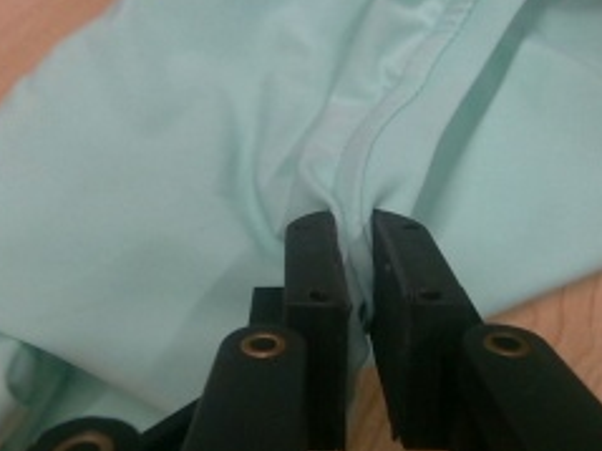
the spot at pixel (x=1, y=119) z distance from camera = 154 millimetres
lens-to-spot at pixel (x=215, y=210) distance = 122 millimetres
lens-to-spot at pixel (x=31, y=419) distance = 102 millimetres
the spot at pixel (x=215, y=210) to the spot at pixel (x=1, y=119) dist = 78 millimetres
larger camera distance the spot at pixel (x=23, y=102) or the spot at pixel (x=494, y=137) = the spot at pixel (x=23, y=102)
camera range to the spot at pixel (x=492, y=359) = 67 millimetres
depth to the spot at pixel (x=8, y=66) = 173 millimetres
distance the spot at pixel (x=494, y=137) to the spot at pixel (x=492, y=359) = 83 millimetres
